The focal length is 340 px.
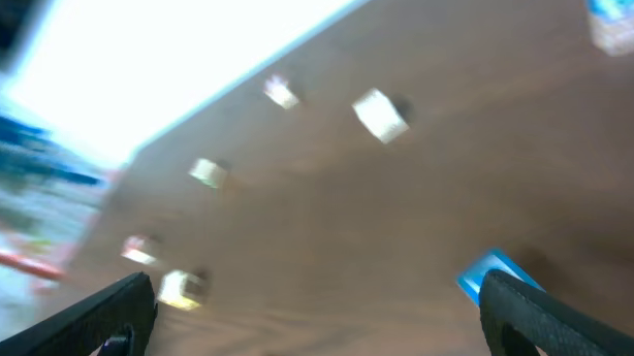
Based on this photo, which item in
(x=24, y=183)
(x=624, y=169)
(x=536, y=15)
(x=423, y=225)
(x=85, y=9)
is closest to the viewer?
(x=624, y=169)

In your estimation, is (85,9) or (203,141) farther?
(85,9)

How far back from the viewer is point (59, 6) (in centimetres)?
75.2

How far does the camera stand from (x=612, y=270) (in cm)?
17.5

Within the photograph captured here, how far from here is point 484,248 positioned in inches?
8.64

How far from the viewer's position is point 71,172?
3.652ft

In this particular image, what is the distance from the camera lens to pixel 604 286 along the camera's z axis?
0.174 meters

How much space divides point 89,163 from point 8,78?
32.9 centimetres

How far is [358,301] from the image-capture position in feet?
0.839

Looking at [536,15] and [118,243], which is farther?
[118,243]

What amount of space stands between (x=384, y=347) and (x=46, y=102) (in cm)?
125.4

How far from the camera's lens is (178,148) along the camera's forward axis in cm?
71.9

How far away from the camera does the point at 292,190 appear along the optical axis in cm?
38.2

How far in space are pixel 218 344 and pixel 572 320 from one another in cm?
32.6

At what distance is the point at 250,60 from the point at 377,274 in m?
0.612

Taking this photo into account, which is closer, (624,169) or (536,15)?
(624,169)

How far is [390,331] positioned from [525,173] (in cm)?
14.1

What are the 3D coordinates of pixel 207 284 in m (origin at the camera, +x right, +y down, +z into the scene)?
(-0.129, 0.124, 0.390)

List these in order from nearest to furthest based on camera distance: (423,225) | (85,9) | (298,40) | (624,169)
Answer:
(624,169)
(423,225)
(298,40)
(85,9)

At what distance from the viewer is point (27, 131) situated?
1048mm

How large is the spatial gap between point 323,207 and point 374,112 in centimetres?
10.5

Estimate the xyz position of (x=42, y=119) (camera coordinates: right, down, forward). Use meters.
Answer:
(-0.909, -0.195, 1.083)

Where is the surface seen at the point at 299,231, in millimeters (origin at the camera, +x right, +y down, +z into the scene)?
(-17, 54, 337)
